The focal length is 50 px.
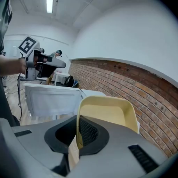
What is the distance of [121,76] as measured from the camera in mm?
651

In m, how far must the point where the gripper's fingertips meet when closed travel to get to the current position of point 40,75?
0.191

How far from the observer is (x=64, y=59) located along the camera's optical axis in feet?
7.339

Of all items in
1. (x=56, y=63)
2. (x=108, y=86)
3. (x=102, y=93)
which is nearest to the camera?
(x=56, y=63)

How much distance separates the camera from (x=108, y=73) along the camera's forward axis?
800mm

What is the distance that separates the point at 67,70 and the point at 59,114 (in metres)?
2.644

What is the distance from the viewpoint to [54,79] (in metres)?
2.358

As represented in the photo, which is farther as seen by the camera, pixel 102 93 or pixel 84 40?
pixel 84 40

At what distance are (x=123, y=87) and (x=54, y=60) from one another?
0.730m

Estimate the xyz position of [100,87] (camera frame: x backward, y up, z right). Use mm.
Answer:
(-898, 20, 193)

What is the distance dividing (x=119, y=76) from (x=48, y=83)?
2.728 m

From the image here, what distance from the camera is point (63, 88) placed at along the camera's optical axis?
30.0 centimetres

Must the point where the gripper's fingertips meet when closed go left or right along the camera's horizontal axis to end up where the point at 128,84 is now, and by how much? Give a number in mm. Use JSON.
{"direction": "right", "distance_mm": 499}

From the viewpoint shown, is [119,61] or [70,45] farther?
[70,45]

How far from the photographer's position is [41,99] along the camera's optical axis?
0.782 ft

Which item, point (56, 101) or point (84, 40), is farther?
point (84, 40)

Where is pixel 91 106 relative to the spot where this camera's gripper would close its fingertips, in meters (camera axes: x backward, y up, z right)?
(-0.036, 0.005, 0.031)

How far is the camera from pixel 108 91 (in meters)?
0.772

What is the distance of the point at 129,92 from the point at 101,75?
20.87 inches

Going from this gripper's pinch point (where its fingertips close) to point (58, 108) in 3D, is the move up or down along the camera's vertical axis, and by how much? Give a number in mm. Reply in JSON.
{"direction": "down", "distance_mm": 98}

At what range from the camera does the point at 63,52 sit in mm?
2054

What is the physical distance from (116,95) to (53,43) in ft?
10.051

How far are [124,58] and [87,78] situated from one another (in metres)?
0.827

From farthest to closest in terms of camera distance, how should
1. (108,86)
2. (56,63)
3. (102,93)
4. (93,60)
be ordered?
(93,60)
(108,86)
(102,93)
(56,63)

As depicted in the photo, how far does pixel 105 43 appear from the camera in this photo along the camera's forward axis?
689 millimetres

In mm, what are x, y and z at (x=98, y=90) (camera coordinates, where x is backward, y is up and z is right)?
(-915, -21, 172)

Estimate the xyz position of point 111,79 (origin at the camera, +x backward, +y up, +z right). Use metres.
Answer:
(-0.760, 0.140, 0.334)
